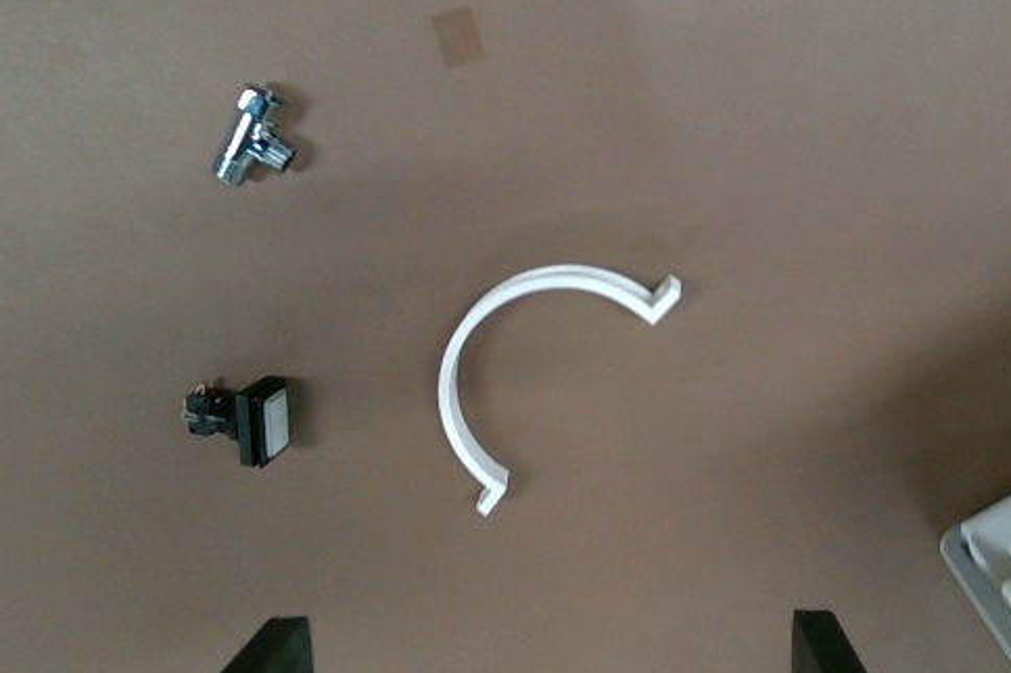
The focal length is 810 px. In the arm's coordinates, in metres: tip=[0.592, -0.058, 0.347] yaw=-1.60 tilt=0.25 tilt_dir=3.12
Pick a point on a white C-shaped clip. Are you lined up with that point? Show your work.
White C-shaped clip: at (594, 281)
Going straight down, the gripper lands at: (588, 234)
Error right in the picture ~ 0.004 m
Error up in the picture ~ -0.026 m
Picture right, in the arm's axes = (cos(yaw), sin(yaw)) = (cos(-1.60), sin(-1.60)) = (-0.029, -1.000)
Picture up, in the arm's axes = (-sin(yaw), cos(yaw)) = (1.000, -0.029)
Move = error right * picture right + error up * picture up = 0.004 * (-0.029, -1.000) + (-0.026) * (1.000, -0.029) = (-0.026, -0.003) m
Goal = tip + move = (0.592, -0.058) + (-0.026, -0.003) = (0.566, -0.061) m
Length of the move = sqrt((-0.026)**2 + (-0.003)**2) = 0.026 m
Lined up (within 0.02 m)? 0.026 >= 0.02, so no
